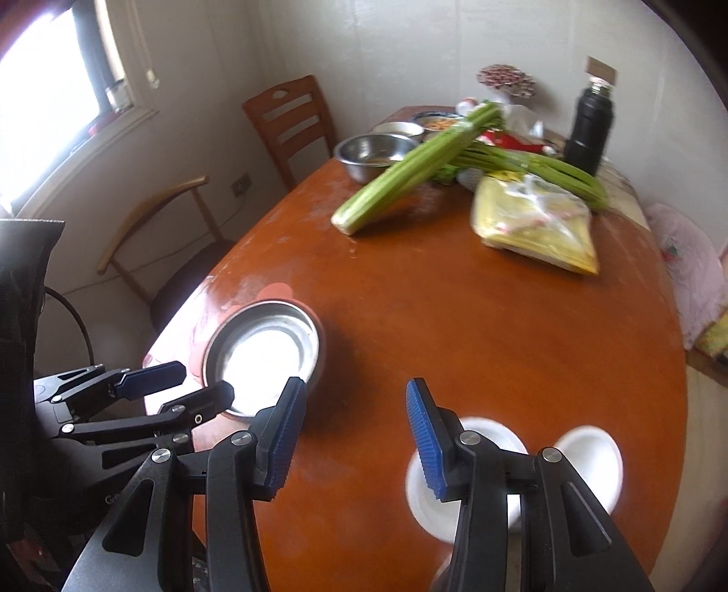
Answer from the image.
<question>Which one's nearer, the spot at (x=343, y=296) or the spot at (x=322, y=129)?</question>
<answer>spot at (x=343, y=296)</answer>
<question>For the spot at (x=510, y=267) and the spot at (x=291, y=410), whose distance to the camera is larger?</question>
<answer>spot at (x=510, y=267)</answer>
<question>Give the depth of the spot at (x=452, y=131) relative to the camera. (Unit: m) Number only.</question>
<answer>0.391</answer>
